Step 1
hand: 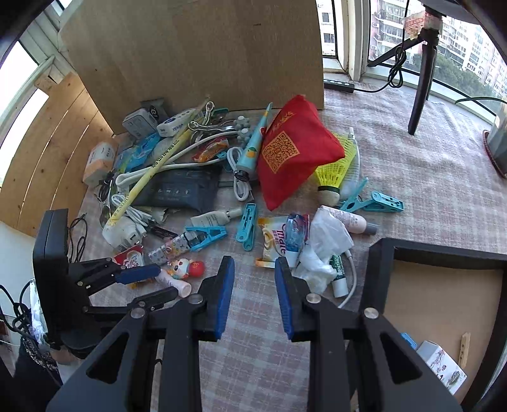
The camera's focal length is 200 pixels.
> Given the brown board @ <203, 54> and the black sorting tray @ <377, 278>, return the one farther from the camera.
The brown board.
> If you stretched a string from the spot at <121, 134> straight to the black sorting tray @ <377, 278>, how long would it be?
63.5 centimetres.
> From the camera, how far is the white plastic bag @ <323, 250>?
16.9 centimetres.
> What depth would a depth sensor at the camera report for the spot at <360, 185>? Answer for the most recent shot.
19.9 centimetres.
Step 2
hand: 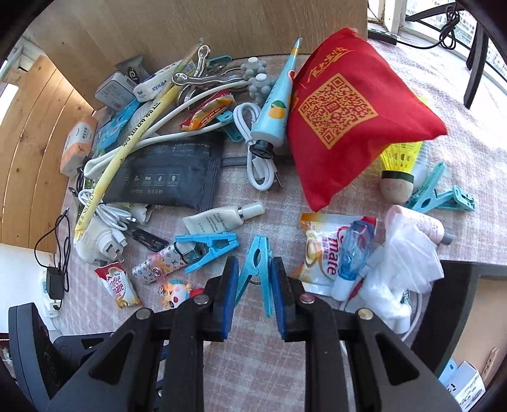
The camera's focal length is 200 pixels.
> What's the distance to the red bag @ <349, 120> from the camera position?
8.2 centimetres.
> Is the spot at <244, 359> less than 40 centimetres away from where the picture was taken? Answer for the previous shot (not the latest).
Yep.
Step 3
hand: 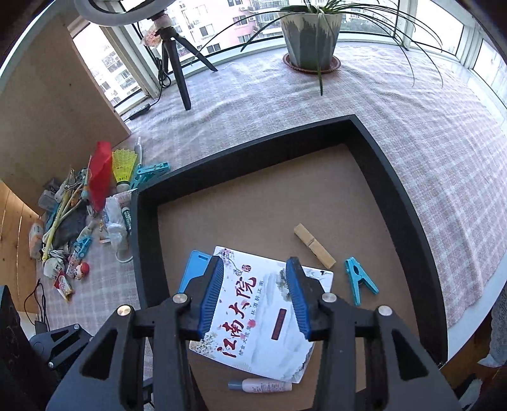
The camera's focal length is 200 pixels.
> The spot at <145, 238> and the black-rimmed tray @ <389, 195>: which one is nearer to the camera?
The black-rimmed tray @ <389, 195>.
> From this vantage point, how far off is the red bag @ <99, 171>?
24.4 centimetres.
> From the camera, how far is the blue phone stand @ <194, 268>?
22.3 centimetres.
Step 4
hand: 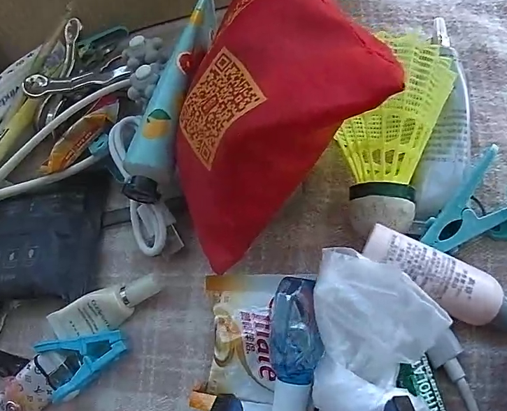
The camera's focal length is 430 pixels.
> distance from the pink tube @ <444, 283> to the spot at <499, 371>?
4.5 centimetres.
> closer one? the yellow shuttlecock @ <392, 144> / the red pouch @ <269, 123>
The red pouch.
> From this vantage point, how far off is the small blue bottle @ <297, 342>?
14.7 centimetres.
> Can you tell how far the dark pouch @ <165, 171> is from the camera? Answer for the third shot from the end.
16.3 centimetres.
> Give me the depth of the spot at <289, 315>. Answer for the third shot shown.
15.9 centimetres.
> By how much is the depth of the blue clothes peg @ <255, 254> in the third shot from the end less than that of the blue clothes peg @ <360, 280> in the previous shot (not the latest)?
5.8 centimetres.
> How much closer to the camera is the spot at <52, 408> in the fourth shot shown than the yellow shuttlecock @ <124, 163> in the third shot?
8.9 centimetres.
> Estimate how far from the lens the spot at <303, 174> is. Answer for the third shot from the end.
11.8 centimetres.
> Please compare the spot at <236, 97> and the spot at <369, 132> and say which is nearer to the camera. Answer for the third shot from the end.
The spot at <369, 132>.
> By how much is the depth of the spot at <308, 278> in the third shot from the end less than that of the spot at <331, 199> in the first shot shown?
7.5 centimetres.
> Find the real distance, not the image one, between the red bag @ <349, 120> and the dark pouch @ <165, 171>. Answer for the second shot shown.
15.3 centimetres.
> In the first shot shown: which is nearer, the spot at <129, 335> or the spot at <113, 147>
The spot at <129, 335>.
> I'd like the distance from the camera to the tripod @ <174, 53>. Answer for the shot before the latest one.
26.0 centimetres.
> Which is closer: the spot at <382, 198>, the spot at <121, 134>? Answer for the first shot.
The spot at <382, 198>.
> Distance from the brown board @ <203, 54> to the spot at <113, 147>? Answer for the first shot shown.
32.9 centimetres.
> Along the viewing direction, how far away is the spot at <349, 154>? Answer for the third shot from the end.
9.2 centimetres.
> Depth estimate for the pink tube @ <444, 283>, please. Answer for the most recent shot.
13.8 centimetres.
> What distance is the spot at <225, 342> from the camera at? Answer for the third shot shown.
15.8 centimetres.
